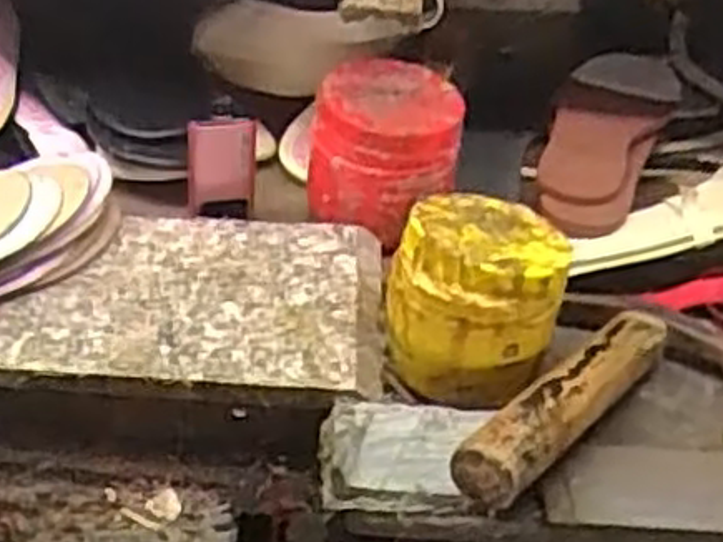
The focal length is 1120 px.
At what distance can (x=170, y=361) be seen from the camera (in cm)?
64.7

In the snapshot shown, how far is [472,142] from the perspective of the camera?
88.3 centimetres

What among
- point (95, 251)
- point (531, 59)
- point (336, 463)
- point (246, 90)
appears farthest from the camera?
point (531, 59)

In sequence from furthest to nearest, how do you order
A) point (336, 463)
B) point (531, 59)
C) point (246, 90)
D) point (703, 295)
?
point (531, 59)
point (246, 90)
point (703, 295)
point (336, 463)

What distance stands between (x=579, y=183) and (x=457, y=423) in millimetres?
240

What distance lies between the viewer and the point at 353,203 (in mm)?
753

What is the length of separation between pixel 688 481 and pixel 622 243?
0.179m

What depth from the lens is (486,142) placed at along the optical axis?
0.893m

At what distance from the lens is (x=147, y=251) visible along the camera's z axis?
71.9 cm

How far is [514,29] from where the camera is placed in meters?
1.105

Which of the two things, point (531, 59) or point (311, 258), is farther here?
point (531, 59)

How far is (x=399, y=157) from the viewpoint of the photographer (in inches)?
28.79

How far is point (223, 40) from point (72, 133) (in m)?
0.154

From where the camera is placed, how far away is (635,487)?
63.8 centimetres

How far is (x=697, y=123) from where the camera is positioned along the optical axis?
36.57 inches

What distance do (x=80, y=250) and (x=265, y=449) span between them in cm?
17.3

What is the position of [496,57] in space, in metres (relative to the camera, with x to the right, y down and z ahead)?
(0.124, -0.201, 1.083)

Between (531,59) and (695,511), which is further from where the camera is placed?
(531,59)

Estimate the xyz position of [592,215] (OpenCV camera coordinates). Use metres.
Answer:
(0.153, -0.038, 0.790)

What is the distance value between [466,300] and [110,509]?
24.5 centimetres

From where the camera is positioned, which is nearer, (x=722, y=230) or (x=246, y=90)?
(x=722, y=230)

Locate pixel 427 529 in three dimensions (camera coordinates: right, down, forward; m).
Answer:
(0.035, 0.140, 0.624)

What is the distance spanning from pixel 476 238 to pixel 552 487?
0.143 m
